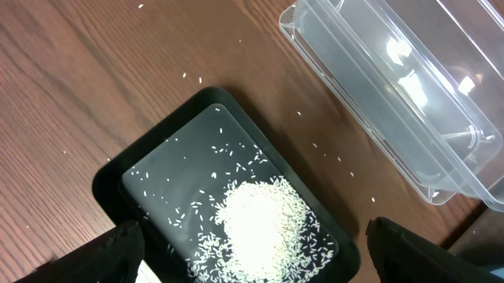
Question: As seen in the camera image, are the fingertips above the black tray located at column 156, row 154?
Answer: No.

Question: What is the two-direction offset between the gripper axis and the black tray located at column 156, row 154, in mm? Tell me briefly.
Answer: It's 122 millimeters to the left and 83 millimeters down.

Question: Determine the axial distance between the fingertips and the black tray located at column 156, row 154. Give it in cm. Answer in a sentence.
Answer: The along-axis distance from the fingertips to the black tray located at column 156, row 154 works out to 20.9 centimeters.

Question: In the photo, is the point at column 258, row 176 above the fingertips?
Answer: Yes.

